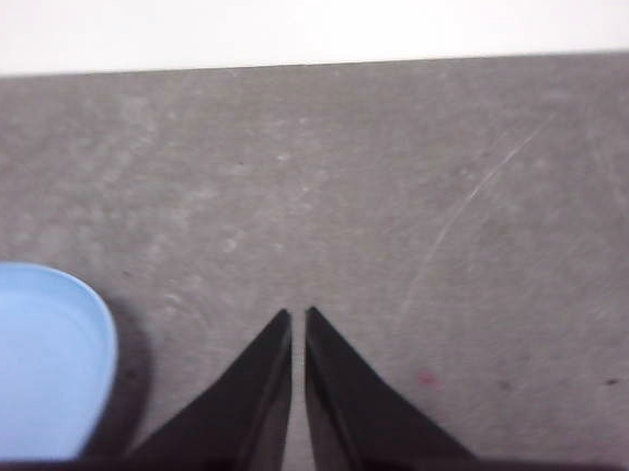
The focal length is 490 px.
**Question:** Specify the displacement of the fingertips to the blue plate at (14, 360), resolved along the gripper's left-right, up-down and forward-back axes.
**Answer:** left 16.1 centimetres, down 11.2 centimetres, forward 12.8 centimetres

